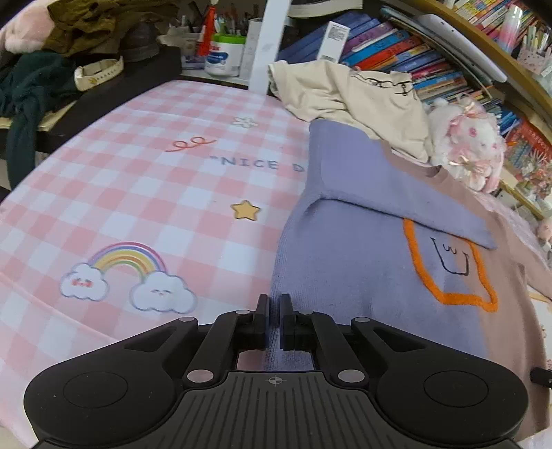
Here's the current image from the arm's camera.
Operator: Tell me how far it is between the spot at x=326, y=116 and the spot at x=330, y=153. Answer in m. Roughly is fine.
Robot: Roughly 0.15 meters.
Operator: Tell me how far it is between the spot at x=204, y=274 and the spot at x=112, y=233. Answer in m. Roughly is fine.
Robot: Roughly 0.09 meters.
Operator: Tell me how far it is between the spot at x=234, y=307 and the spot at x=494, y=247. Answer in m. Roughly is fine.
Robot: Roughly 0.38 meters.
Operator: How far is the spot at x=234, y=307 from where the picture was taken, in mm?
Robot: Roughly 165 millimeters.
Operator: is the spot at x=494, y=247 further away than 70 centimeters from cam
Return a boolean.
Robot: False
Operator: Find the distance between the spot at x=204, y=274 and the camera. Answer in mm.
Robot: Roughly 176 millimeters.
